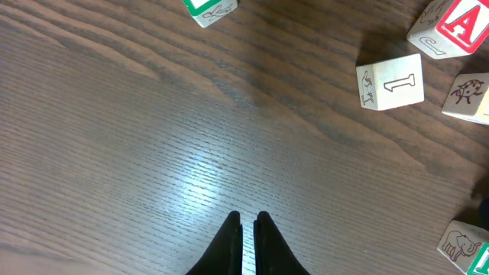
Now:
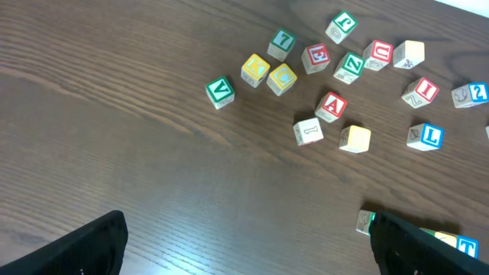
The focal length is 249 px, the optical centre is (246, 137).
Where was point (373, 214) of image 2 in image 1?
[486, 245]
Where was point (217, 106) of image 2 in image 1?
[201, 22]
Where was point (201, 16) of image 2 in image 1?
out of view
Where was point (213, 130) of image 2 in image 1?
[197, 71]
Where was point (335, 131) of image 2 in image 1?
[443, 76]
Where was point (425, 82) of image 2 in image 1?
out of view
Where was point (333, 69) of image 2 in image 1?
out of view
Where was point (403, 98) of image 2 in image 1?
out of view
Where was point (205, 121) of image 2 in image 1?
[181, 52]
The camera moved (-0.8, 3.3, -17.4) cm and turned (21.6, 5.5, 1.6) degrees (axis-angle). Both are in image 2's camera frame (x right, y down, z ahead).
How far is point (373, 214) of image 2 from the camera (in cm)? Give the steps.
Match in image 1: (486, 245)
Lens distortion: small
Corrected for the turn = (486, 245) rotated by (-21.6, -5.5, -1.6) degrees = (503, 357)
Disparity in y = 357 - 214 = 143 px
Pixels from centre = 357 - 137 = 220 px
Depth = (focal length * move down - pixels from centre * move ahead) / disparity = (249 * 3.3 - 220 * (-17.4)) / 143 = (821.7 - (-3828)) / 143 = 4649.7 / 143 = 32.5 cm
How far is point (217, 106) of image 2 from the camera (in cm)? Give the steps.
Match in image 1: (201, 22)
Lens distortion: small
Corrected for the turn = (201, 22) rotated by (-21.6, -5.5, -1.6) degrees = (179, 123)
Disparity in x = 179 - 217 = -38 px
Pixels from centre = 179 - 246 = -67 px
Depth = (focal length * move right - pixels from centre * move ahead) / disparity = (249 * (-0.8) - (-67) * (-17.4)) / (-38) = (-199.2 - 1165.8) / (-38) = -1365 / (-38) = 35.9 cm
